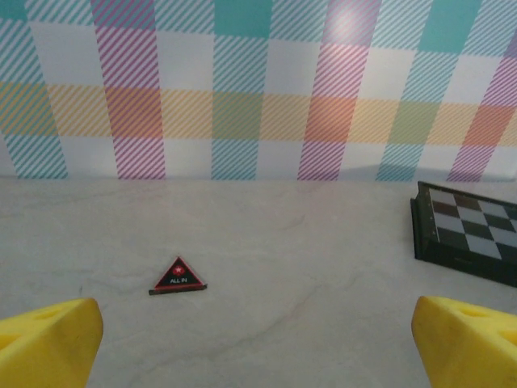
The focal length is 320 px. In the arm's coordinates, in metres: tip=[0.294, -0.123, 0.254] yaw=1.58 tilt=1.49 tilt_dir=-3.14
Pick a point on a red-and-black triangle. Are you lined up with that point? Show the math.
Red-and-black triangle: at (180, 279)
Going straight down, the gripper lands: below the image
Offset right in the image ≈ -0.068 m
Offset up in the image ≈ 0.224 m
Image right, in the arm's axes = (cos(yaw), sin(yaw)) = (cos(1.58), sin(1.58)) = (-0.009, 1.000)
Image up, in the arm's axes = (-sin(yaw), cos(yaw)) = (-1.000, -0.009)
Move = offset right * image right + offset up * image up = -0.068 * (-0.009, 1.000) + 0.224 * (-1.000, -0.009) = (-0.223, -0.070) m
New position = tip + move = (0.294, -0.123) + (-0.223, -0.070) = (0.071, -0.193) m
Distance to move = sqrt((-0.223)^2 + (-0.070)^2) = 0.234 m
Lined up (within 0.02 m)? 0.234 >= 0.02, so no
